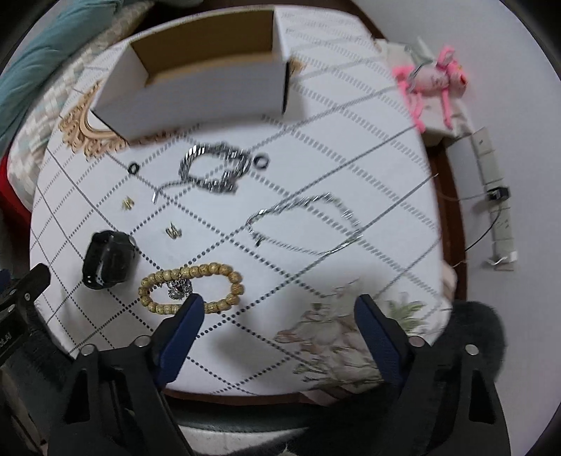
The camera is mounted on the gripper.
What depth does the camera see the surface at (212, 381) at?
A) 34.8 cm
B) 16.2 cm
B)
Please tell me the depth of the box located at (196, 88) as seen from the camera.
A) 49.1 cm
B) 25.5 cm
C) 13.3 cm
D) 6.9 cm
C)
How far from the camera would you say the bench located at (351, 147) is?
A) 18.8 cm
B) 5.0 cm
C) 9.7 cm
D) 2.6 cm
A)
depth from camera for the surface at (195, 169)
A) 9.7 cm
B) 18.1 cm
B)
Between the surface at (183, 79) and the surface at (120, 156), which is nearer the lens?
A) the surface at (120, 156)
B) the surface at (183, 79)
B)
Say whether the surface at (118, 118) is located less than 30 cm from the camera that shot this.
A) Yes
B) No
A)
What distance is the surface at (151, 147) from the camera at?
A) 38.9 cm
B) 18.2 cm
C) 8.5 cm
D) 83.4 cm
B)
